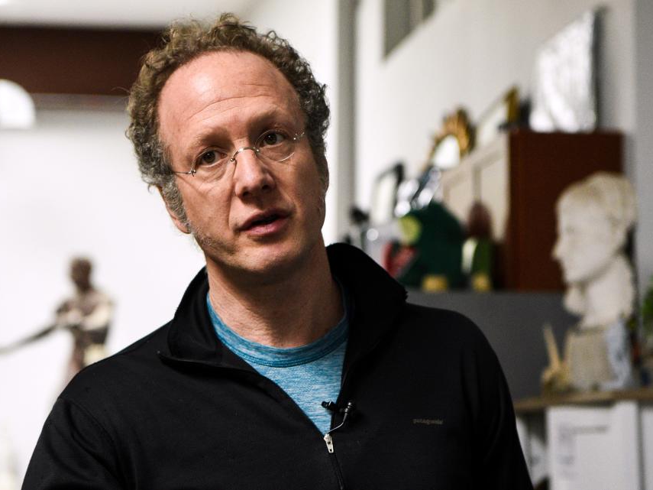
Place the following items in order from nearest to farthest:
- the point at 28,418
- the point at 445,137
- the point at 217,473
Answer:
the point at 217,473 < the point at 445,137 < the point at 28,418

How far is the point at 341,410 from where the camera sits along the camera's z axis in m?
1.64

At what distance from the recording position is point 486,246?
4448 mm

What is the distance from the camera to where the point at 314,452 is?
62.7 inches

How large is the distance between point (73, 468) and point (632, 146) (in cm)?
299

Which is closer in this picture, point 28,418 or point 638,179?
point 638,179

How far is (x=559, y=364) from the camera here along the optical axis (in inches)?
144

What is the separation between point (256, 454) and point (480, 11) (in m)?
4.65

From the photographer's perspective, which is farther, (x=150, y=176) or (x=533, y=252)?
(x=533, y=252)

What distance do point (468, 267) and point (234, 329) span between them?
9.44 ft

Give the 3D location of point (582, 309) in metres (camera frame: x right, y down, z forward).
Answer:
(0.80, 0.20, 3.54)

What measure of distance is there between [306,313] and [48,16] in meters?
10.0

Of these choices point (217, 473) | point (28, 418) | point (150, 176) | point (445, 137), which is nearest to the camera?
point (217, 473)

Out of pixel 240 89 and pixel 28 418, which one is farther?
pixel 28 418

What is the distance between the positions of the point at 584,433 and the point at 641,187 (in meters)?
1.08

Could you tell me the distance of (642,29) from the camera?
3969 mm

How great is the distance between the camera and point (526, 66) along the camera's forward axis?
16.9 ft

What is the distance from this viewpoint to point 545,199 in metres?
4.29

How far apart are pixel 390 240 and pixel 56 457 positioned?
3911 mm

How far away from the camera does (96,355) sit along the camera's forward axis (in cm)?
938

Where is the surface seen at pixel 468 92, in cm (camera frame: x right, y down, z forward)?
(76, -82, 607)

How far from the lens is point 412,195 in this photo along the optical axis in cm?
632

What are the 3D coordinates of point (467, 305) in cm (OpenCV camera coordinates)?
(51, 22, 410)
